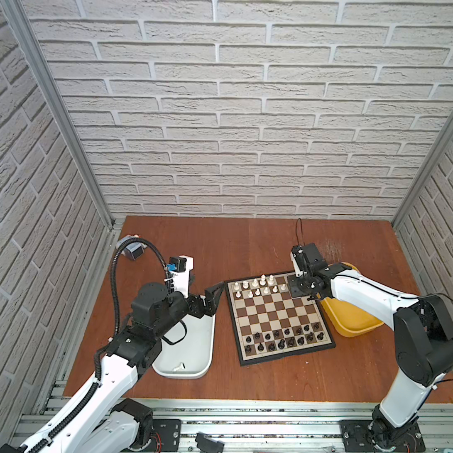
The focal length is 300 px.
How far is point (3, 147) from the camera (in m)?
0.697
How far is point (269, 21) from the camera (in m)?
0.748
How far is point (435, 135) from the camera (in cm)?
99.8
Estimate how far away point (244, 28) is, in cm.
76.3
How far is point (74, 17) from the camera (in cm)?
74.1
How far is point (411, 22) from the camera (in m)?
0.756
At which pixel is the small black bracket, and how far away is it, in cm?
(205, 443), 72.9 cm
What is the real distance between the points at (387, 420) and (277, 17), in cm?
97.9
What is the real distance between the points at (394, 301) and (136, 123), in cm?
89.7
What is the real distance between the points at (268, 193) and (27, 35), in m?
0.834
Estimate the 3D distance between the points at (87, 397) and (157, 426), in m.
0.359
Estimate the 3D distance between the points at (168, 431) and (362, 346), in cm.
60.0
